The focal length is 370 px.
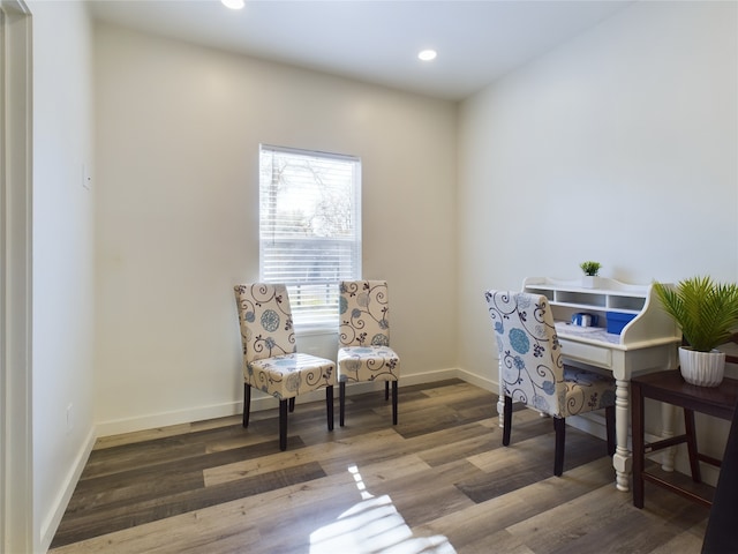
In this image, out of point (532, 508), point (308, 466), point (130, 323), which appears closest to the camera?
point (532, 508)

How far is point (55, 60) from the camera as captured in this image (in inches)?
66.5

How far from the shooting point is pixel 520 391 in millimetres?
2209

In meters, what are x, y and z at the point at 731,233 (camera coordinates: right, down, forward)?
(1.85, -0.22, 1.88)

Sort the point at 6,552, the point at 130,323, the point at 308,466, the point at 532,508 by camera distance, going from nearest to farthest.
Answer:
the point at 6,552
the point at 532,508
the point at 308,466
the point at 130,323

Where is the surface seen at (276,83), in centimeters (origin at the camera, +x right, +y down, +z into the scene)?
(-75, -156, 299)

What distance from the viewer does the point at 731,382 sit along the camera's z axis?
1789 millimetres

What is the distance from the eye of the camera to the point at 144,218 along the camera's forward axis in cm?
259

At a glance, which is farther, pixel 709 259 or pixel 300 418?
pixel 300 418

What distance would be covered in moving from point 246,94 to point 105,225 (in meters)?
1.41

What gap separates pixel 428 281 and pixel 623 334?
1.90 meters

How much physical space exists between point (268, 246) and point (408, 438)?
1795mm

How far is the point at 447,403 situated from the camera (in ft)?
10.2

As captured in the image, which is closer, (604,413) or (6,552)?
(6,552)

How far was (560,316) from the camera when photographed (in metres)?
2.75

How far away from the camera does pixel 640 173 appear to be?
2.28m

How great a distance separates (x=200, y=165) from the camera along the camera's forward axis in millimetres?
2740

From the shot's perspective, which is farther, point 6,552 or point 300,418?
point 300,418

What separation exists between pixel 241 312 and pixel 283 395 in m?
0.70

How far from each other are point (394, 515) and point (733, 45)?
287 cm

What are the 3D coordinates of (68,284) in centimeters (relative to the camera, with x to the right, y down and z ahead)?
(-154, 4, 189)

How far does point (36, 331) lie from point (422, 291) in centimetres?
285

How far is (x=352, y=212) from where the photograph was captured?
3.32 meters
